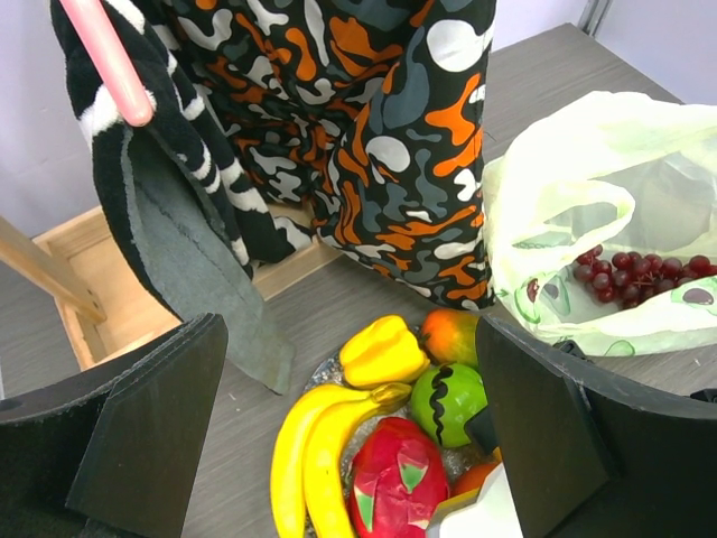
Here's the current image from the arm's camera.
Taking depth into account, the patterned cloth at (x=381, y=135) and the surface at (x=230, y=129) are 30.0 cm apart.
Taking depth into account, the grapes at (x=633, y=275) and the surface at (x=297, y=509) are 46.4 cm apart.
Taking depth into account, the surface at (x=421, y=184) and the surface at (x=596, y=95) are 27.8 cm apart.
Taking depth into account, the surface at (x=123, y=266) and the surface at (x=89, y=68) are 49.7 cm apart.
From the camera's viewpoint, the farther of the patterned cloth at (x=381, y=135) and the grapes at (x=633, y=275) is the grapes.
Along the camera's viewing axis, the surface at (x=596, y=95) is 47.5 cm out.
